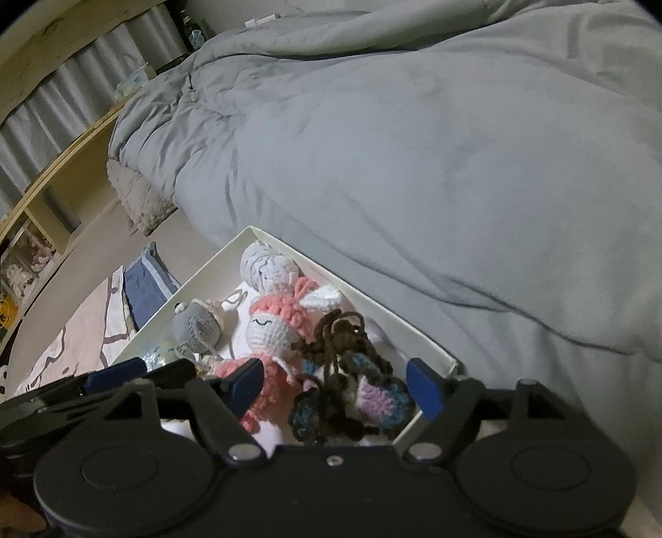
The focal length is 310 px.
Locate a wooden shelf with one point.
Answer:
(48, 181)

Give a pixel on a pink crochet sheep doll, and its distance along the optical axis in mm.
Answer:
[273,335], 224 mm

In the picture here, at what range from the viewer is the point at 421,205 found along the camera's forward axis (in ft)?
0.538

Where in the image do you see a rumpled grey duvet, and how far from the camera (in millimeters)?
(413, 145), 177 millimeters

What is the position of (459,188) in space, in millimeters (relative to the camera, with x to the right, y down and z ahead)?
(64, -52, 149)

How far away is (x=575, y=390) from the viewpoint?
4.39 inches

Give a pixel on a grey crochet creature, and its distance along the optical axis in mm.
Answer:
[196, 325], 272 mm

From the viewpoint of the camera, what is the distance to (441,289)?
0.159 meters

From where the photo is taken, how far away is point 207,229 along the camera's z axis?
42.3cm

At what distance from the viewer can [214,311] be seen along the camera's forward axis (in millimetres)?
293

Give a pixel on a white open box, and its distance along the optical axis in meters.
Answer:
(430, 345), 0.170 meters

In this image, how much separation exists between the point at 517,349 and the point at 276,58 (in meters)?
0.689

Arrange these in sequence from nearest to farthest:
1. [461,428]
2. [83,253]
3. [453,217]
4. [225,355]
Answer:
[461,428]
[453,217]
[225,355]
[83,253]

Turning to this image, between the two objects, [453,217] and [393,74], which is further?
[393,74]

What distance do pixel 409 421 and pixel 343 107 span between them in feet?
0.823

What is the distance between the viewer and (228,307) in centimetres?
33.3

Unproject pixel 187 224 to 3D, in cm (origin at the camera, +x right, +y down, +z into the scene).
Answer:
(-32.3, -13.4, 59.3)

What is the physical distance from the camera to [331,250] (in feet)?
0.838

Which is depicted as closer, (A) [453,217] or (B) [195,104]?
(A) [453,217]

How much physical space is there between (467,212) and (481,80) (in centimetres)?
14.7

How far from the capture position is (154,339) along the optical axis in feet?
1.009

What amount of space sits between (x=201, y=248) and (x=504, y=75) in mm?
502
